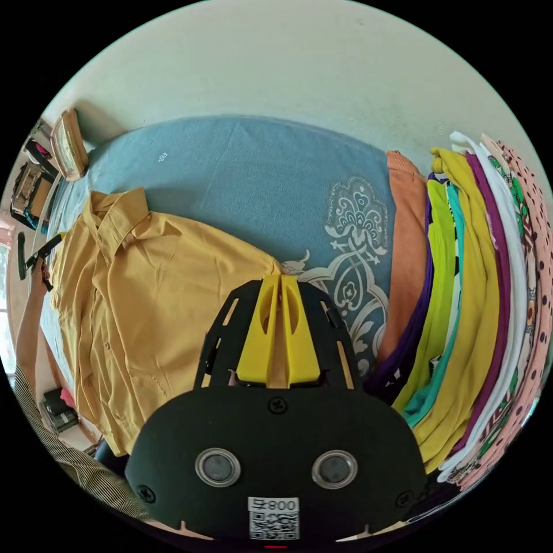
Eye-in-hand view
Question: Point column 397, row 295 is how far from the camera?
Answer: 19 cm.

Question: Estimate how far from the lens point column 294, row 272 is.
Answer: 21 cm.

Question: At what distance from the camera does point column 193, row 326 appear?
Answer: 20 cm.

Question: am i right that point column 407, row 290 is further from camera than point column 299, row 174
Answer yes or no.
Answer: No.

Question: If I drew a straight line from point column 299, row 174 to point column 154, row 231, how long would it be?
Answer: 24 cm.

Question: Compared with point column 309, row 408, is point column 154, row 231 closer to the camera? Answer yes or no.
Answer: No.

Question: How far from point column 309, row 408 is point column 294, row 272?
Answer: 18 cm.

